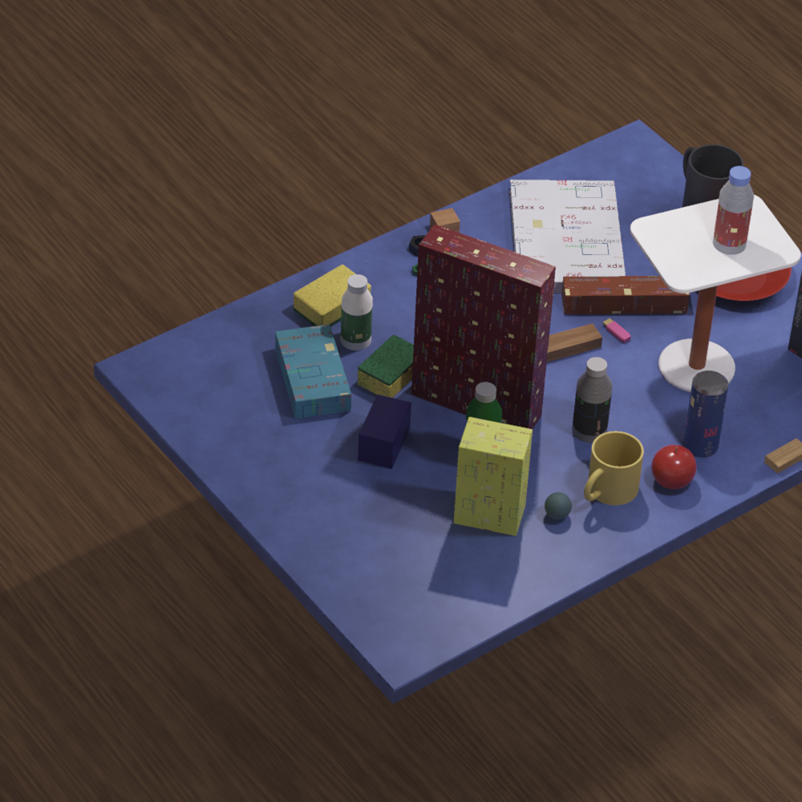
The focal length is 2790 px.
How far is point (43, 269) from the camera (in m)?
5.352
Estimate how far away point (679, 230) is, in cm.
413.2
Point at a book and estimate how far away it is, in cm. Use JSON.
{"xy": [568, 226], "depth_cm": 449.2}
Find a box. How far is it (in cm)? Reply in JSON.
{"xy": [481, 325], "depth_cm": 407.0}
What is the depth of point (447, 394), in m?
4.198
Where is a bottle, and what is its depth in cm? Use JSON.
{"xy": [356, 314], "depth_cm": 425.0}
